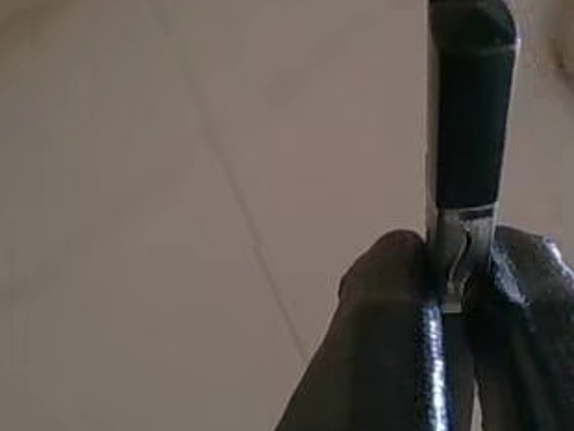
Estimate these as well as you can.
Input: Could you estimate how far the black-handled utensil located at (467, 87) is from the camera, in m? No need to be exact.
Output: 0.07 metres.
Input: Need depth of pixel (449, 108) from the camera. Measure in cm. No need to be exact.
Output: 7 centimetres.
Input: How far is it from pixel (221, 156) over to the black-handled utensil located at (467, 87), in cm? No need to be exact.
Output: ~49 centimetres
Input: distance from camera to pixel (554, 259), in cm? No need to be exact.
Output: Maybe 8 centimetres.
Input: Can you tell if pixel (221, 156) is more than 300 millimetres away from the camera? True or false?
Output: True.
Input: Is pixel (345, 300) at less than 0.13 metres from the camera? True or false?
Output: True.
